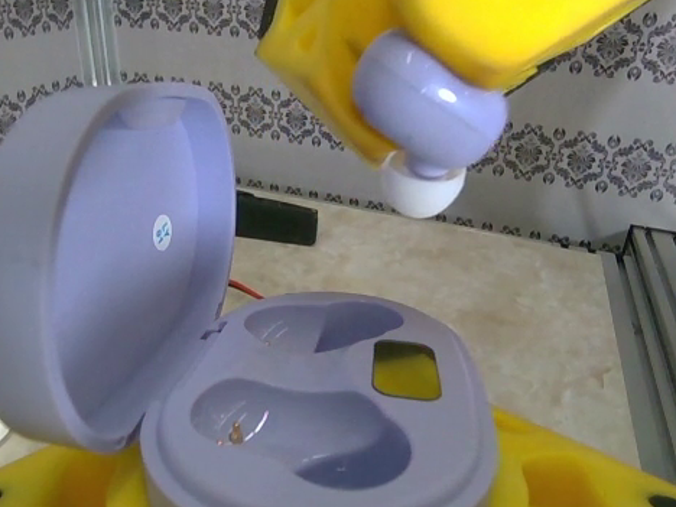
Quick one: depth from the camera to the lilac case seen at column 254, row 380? It's 7.2cm away.
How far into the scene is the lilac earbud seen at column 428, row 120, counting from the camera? It's about 6.9cm away.
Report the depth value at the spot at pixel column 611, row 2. Its depth is about 6.8cm.
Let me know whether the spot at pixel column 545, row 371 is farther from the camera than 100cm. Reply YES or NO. NO.
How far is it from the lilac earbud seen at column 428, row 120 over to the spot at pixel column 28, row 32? approx 77.1cm
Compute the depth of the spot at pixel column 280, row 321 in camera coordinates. Roughly 9.2cm.
